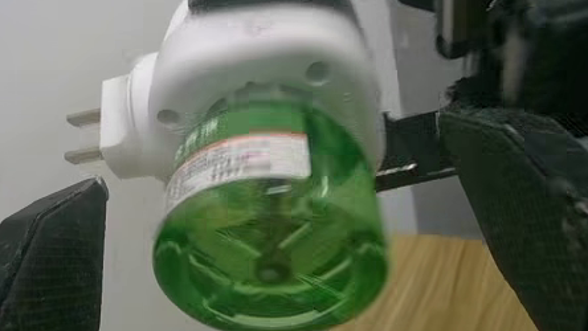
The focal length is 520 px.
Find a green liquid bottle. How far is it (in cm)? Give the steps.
Pixel: (270, 246)
Endpoints: (164, 218), (379, 218)
Apparent size = 379 - 164 = 215 px
True size: about 3.8 cm
Distance = focal length * true size / apparent size = 520 * 3.8 / 215 = 9.2 cm
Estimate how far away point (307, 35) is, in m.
0.097
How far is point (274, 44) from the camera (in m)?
0.097
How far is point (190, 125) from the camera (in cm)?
10.4
